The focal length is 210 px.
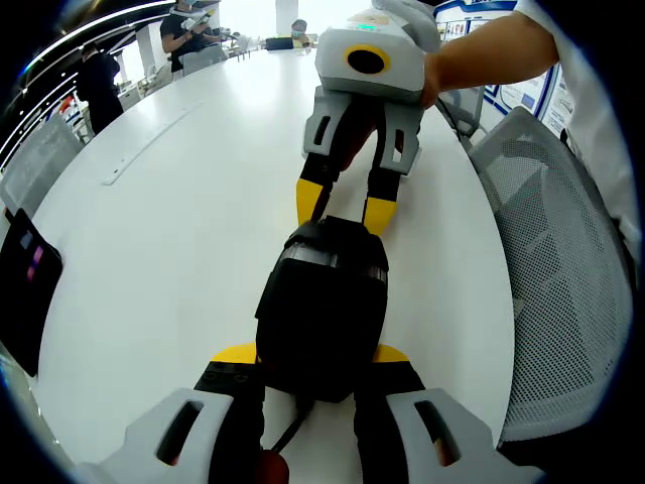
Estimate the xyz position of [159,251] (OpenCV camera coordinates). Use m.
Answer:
(-0.151, 0.006, 0.164)

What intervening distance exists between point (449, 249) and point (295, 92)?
446 mm

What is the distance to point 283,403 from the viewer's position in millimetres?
109

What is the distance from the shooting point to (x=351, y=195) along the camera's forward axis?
0.689 feet

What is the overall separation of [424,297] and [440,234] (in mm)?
74

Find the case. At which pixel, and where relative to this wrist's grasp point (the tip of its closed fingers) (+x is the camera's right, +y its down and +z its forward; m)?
[323,301], offset (-0.002, -0.041, -0.052)

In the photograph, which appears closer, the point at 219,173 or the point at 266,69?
the point at 219,173

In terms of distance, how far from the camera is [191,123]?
0.312 meters

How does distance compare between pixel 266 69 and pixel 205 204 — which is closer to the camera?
pixel 205 204

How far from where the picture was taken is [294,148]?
9.93 inches

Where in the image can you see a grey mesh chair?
[544,252]

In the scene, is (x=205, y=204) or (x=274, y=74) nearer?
(x=205, y=204)

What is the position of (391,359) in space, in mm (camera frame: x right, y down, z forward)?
(34, 52, 83)

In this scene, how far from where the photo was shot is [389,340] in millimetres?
135

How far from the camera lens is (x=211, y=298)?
14.6 centimetres

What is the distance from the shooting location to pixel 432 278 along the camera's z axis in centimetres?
16.2

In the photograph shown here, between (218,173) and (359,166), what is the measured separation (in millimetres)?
167

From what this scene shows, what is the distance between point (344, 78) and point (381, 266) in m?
0.126

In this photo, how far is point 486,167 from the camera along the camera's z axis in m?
0.264
